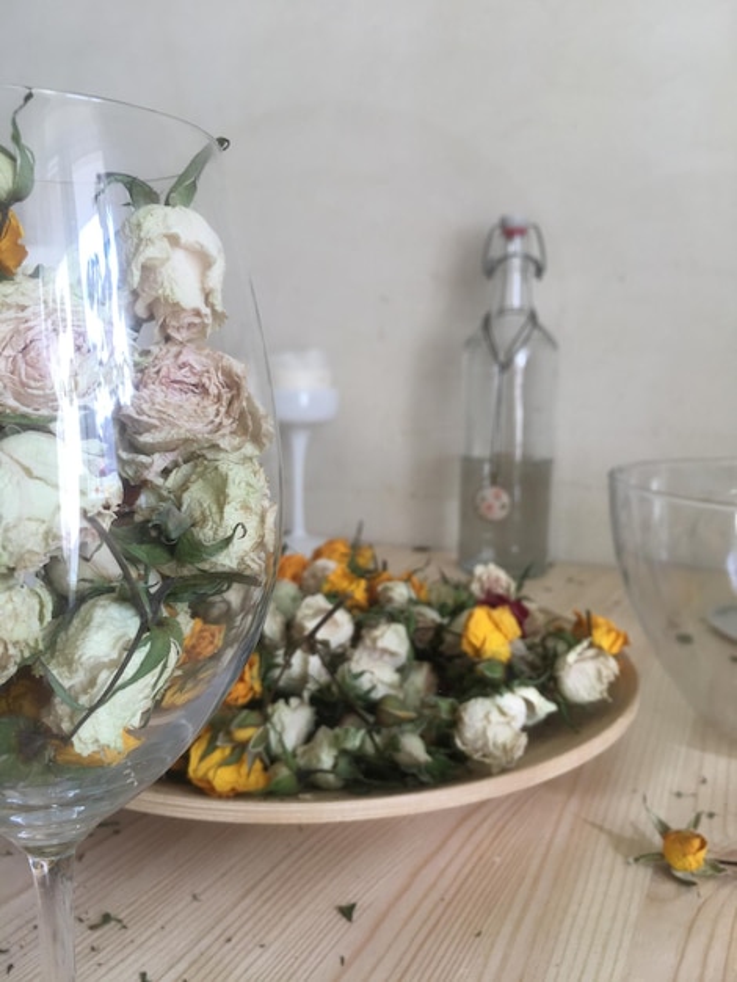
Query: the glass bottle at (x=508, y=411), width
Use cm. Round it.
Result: 7 centimetres
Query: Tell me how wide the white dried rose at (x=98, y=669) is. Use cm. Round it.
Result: 4 centimetres
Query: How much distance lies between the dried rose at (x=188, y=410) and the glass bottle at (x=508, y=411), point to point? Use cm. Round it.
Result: 72 centimetres
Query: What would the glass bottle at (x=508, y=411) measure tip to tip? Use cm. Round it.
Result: 28 centimetres
